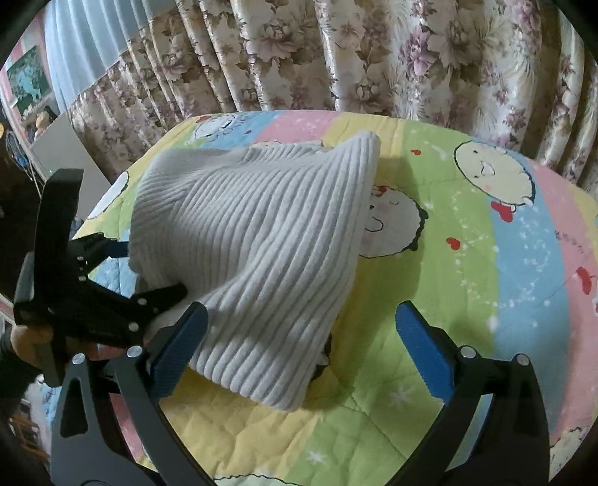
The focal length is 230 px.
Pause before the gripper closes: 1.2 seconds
I need the actual distance from the point at (379, 128) to the quilt @ (486, 232), not the on-screen one. 0.221 m
If I drew a straight line from the floral curtain @ (374, 56) to the point at (389, 410), how long would it be? 0.666 m
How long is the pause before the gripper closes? 1.2 seconds
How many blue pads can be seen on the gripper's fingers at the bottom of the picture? There are two blue pads.
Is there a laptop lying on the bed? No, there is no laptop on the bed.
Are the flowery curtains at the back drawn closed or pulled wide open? Drawn closed
The quilt @ (486, 232) vs the floral curtain @ (374, 56): is the first one farther from the camera? No
